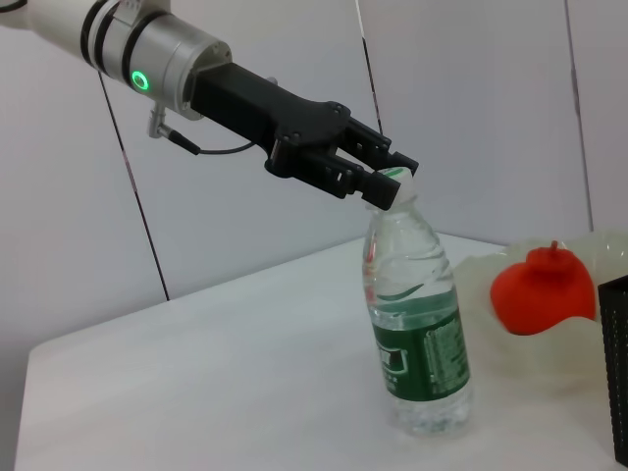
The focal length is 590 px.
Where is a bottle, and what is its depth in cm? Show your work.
Position in the image: (408, 275)
Opposite edges: (387, 169), (437, 432)
Size in pixels = √((437 − 387)² + (432 − 169)²) = 268 px
Actual size ≈ 18.5 cm
Depth = focal length × actual size / size in pixels = 590 × 18.5 / 268 = 40.7 cm
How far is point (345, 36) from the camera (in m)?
0.935
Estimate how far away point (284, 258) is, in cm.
96.2
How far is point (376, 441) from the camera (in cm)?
42.9
